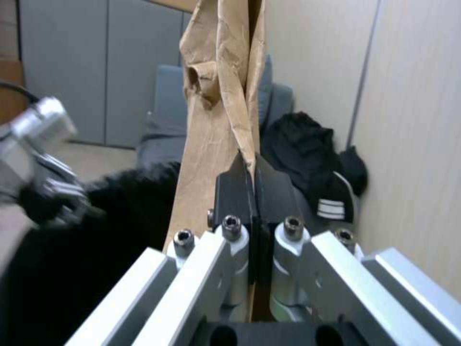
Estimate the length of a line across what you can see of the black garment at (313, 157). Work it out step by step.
Actual size ≈ 47.3 cm
Endpoints: (279, 119), (352, 201)
Apparent size = √((352 - 279)² + (201 - 119)²) = 110 px
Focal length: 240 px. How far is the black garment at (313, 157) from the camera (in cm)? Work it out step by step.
Distance from the camera = focal length · actual size / apparent size = 240 · 47.3 / 110 = 103.2 cm
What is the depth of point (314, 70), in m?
1.14
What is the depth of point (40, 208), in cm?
27.5
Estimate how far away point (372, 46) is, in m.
0.84
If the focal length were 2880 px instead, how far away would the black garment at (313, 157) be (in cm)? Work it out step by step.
Distance from the camera = focal length · actual size / apparent size = 2880 · 47.3 / 110 = 1238.4 cm
